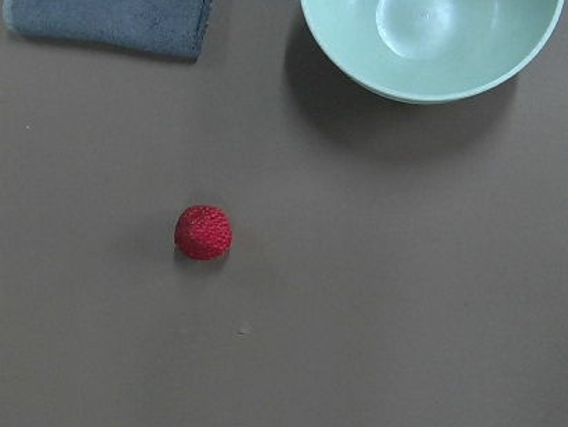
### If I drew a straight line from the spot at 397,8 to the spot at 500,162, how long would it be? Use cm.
roughly 10.8 centimetres

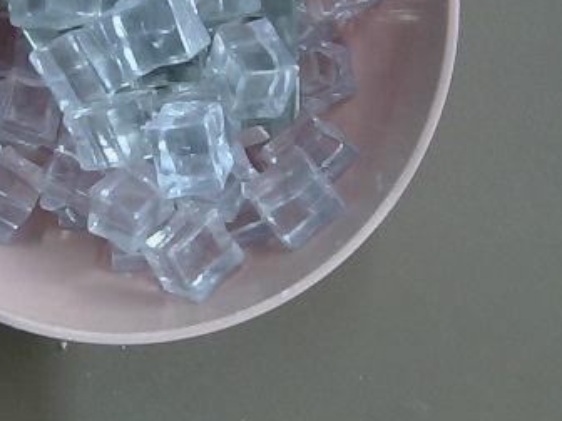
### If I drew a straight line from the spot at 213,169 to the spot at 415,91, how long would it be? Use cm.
roughly 6.9 centimetres

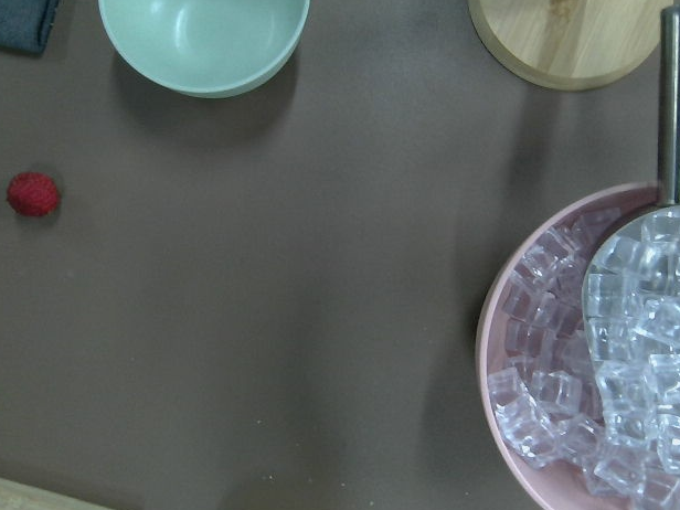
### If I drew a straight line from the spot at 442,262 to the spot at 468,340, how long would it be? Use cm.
roughly 5.9 centimetres

